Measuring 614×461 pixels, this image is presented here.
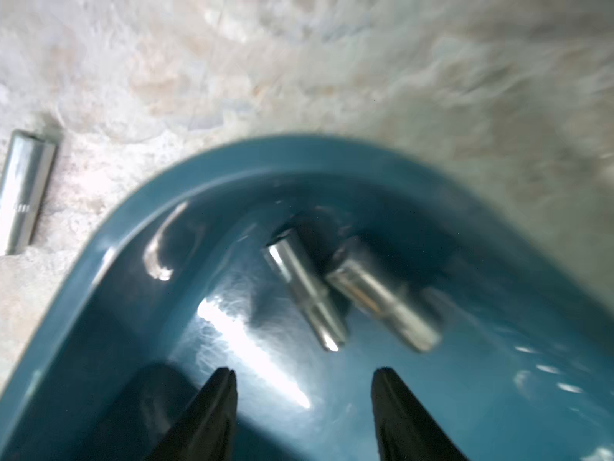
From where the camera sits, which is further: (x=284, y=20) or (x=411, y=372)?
(x=411, y=372)

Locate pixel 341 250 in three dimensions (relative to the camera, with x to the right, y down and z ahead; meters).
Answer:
(0.014, 0.008, 0.104)

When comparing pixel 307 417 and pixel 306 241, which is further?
pixel 307 417

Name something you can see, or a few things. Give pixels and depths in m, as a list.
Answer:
- box [278, 415]: 0.127 m

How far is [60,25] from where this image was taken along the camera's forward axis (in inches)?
3.83

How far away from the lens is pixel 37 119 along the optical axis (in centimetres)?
10.3

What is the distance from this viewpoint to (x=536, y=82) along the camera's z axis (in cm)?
10.2

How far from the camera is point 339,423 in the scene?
12.8 cm

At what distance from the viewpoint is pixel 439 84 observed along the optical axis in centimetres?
10.1

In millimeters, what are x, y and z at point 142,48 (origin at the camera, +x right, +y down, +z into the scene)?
(-63, -65, 99)

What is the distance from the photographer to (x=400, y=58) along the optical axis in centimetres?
10.0

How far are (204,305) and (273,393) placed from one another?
54mm

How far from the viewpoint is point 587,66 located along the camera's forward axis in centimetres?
10.1

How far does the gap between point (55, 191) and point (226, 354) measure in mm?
99

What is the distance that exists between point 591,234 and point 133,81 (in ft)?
0.658

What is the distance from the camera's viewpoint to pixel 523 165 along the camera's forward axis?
0.353ft

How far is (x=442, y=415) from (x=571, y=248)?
0.093 meters
